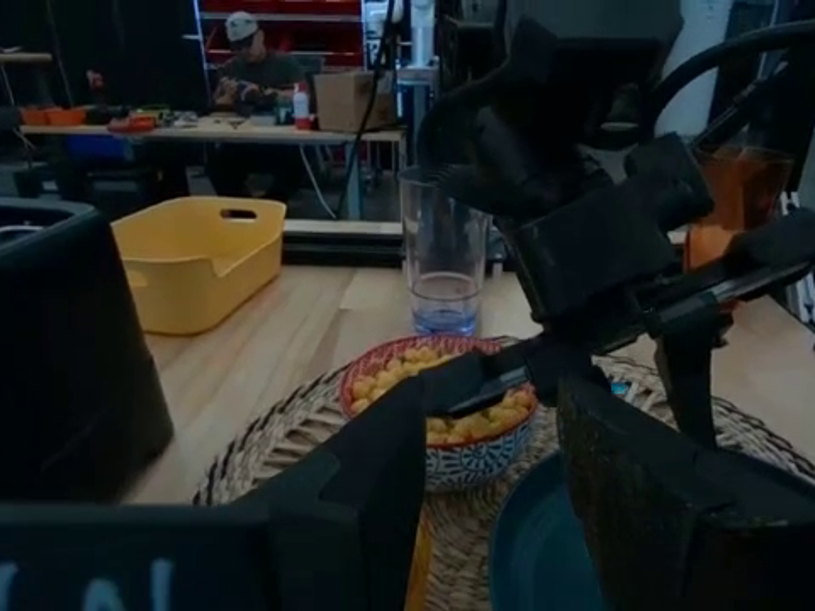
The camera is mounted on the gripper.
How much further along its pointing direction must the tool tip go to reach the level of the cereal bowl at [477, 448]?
About 0.14 m along the axis.
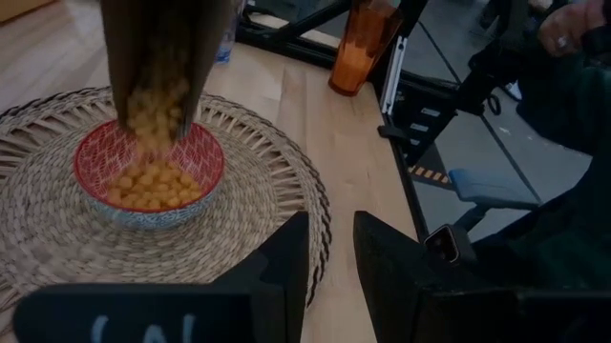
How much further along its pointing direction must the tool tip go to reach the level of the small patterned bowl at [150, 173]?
About 0.15 m along the axis.
